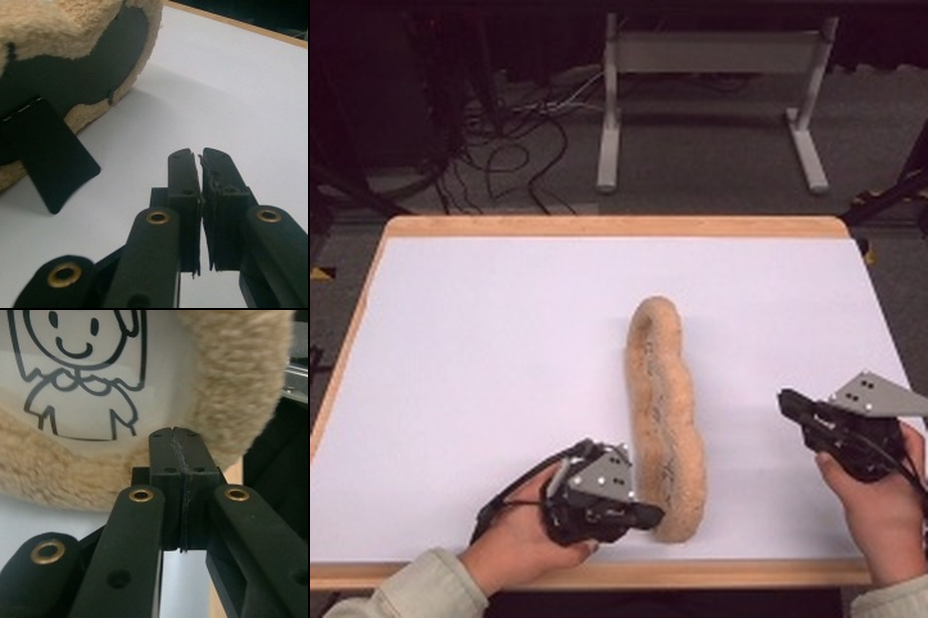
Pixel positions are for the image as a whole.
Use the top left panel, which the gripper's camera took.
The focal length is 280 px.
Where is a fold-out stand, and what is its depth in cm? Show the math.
Location: (52, 160)
Edges: (15, 112), (76, 191)
Size in the image = √((76 - 15)² + (191 - 112)²) = 100 px
Real size ≈ 7.1 cm
Depth = focal length × real size / size in the image = 280 × 7.1 / 100 = 19.9 cm
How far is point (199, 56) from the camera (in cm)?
36.8
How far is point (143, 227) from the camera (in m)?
0.067
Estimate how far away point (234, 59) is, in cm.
36.5
